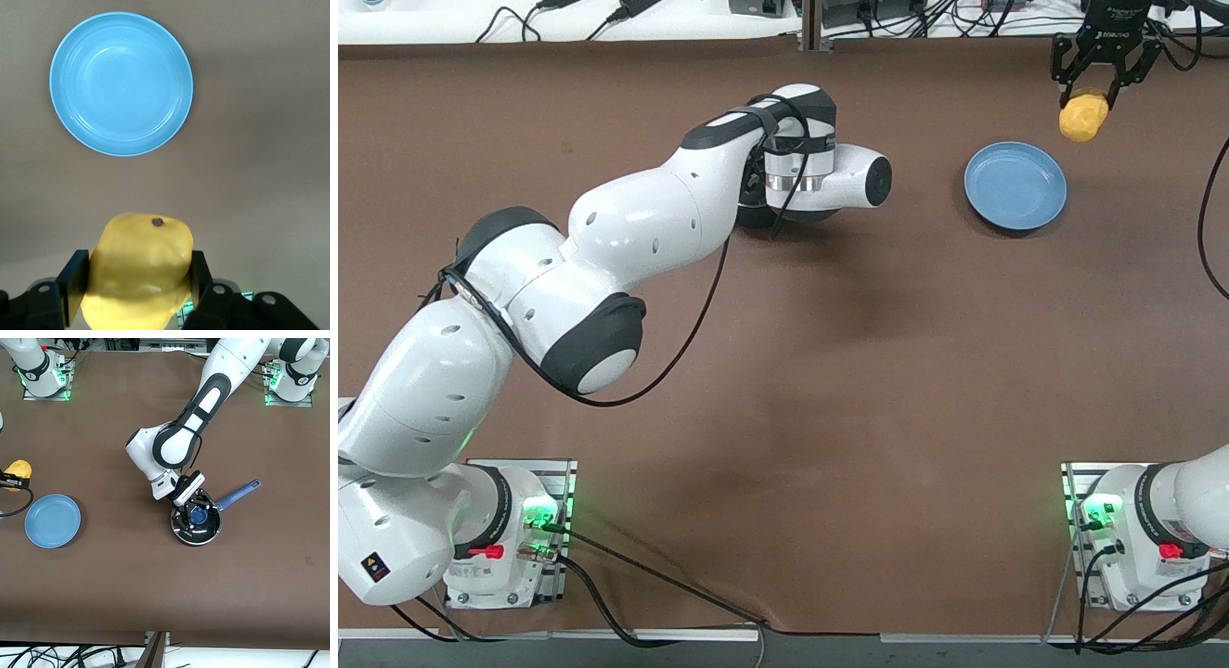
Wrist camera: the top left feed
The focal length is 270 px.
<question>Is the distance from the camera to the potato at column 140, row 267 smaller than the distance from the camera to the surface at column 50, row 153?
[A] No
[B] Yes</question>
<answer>[B] Yes</answer>
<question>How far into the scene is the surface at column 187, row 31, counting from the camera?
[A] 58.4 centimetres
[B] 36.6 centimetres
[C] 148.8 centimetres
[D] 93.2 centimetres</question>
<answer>[B] 36.6 centimetres</answer>
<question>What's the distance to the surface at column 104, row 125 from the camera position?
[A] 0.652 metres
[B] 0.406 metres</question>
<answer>[B] 0.406 metres</answer>
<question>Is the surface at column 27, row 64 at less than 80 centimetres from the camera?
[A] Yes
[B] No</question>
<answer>[A] Yes</answer>
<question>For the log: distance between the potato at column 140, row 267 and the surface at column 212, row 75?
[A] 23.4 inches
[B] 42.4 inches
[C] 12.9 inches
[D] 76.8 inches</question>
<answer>[C] 12.9 inches</answer>
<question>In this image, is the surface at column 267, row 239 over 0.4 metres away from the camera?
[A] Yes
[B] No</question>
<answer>[A] Yes</answer>
